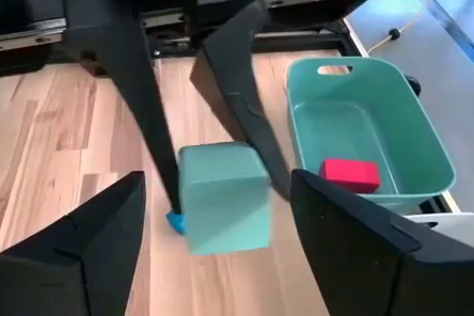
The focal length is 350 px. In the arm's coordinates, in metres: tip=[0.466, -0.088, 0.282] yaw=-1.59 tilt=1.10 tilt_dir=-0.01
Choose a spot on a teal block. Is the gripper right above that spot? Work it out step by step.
Teal block: pixel (223, 175)
Where the gripper would land: (222, 187)
Offset right in the picture ~ 0.001 m
Offset up in the picture ~ 0.004 m
Picture right, in the arm's axes = (cos(yaw), sin(yaw)) = (cos(-1.59), sin(-1.59)) = (-0.019, -1.000)
Picture up, in the arm's axes = (-sin(yaw), cos(yaw)) = (1.000, -0.019)
Move = offset right * picture right + offset up * picture up = 0.001 * (-0.019, -1.000) + 0.004 * (1.000, -0.019) = (0.004, -0.001) m
Goal = tip + move = (0.466, -0.088) + (0.004, -0.001) = (0.470, -0.089) m
Length of the move = sqrt(0.004**2 + (-0.001)**2) = 0.004 m
Lined up (within 0.02 m)? 0.004 < 0.02, so yes
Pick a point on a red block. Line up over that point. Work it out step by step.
Red block: pixel (354, 175)
Where the gripper would land: (222, 187)
Offset right in the picture ~ 0.177 m
Offset up in the picture ~ 0.164 m
Picture right, in the arm's axes = (cos(yaw), sin(yaw)) = (cos(-1.59), sin(-1.59)) = (-0.019, -1.000)
Picture up, in the arm's axes = (-sin(yaw), cos(yaw)) = (1.000, -0.019)
Move = offset right * picture right + offset up * picture up = 0.177 * (-0.019, -1.000) + 0.164 * (1.000, -0.019) = (0.161, -0.180) m
Goal = tip + move = (0.466, -0.088) + (0.161, -0.180) = (0.627, -0.268) m
Length of the move = sqrt(0.161**2 + (-0.180)**2) = 0.241 m
Lined up to begin with (within 0.02 m)? 0.241 >= 0.02, so no
